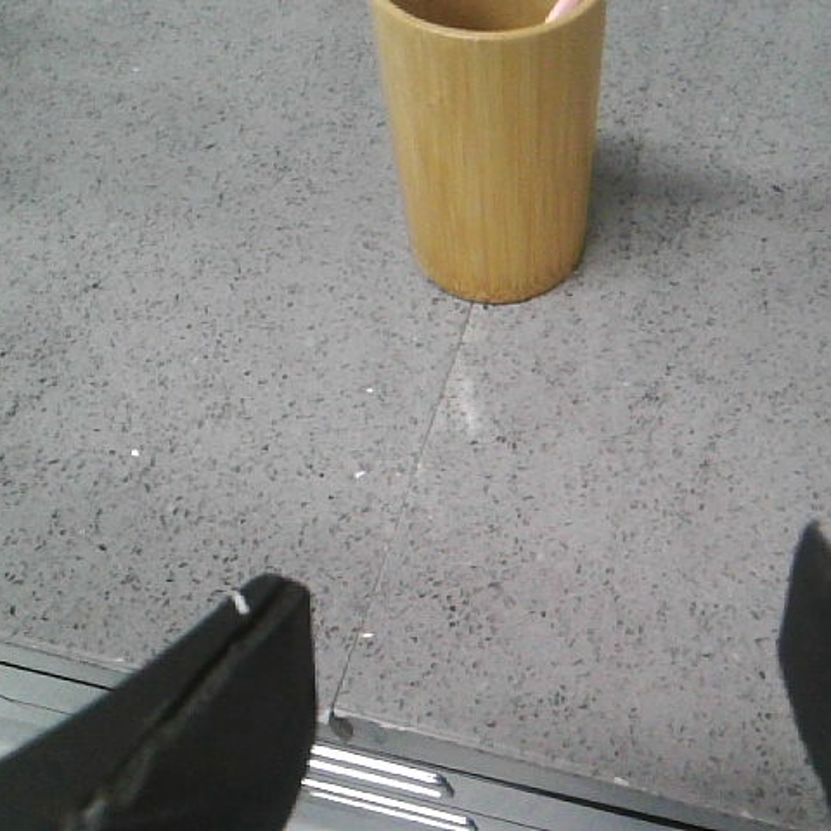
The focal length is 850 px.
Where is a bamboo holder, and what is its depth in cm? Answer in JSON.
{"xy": [490, 85], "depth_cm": 27.7}
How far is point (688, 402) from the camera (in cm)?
34.5
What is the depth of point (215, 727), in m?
0.086
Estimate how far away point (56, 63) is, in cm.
46.5
